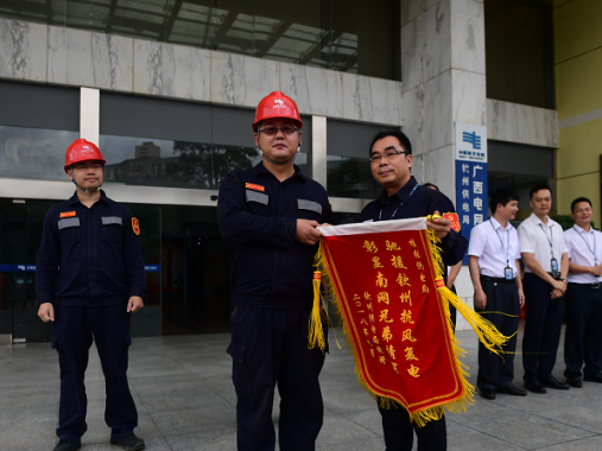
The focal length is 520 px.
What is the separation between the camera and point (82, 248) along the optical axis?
332cm

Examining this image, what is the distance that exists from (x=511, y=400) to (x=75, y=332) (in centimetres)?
335

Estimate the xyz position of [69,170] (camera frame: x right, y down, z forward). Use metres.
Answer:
(-1.52, -0.36, 3.50)

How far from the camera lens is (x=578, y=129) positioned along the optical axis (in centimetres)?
1171

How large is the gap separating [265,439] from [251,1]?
9.11 meters

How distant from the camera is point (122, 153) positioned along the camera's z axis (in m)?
8.58

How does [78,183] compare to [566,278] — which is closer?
[78,183]

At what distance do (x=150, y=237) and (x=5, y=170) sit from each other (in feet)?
7.67

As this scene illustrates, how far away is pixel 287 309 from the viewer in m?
2.29

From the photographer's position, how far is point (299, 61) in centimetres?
994

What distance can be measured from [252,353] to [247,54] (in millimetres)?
8189

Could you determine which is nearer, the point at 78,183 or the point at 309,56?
the point at 78,183

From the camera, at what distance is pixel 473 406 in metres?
3.99

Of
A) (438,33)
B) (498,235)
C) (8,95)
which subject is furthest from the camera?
(438,33)

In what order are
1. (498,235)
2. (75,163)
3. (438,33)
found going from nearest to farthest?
(75,163)
(498,235)
(438,33)

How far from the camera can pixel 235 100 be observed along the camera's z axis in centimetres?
917

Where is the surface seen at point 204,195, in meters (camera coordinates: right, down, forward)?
(-1.63, -0.52, 8.96)

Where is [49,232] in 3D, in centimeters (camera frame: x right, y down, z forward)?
(-159, 4, 339)

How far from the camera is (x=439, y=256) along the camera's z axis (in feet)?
7.36

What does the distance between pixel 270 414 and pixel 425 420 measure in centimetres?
67

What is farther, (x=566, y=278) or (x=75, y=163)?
(x=566, y=278)

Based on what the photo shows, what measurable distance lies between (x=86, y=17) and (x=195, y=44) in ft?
5.69

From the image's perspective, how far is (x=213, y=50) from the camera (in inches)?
360
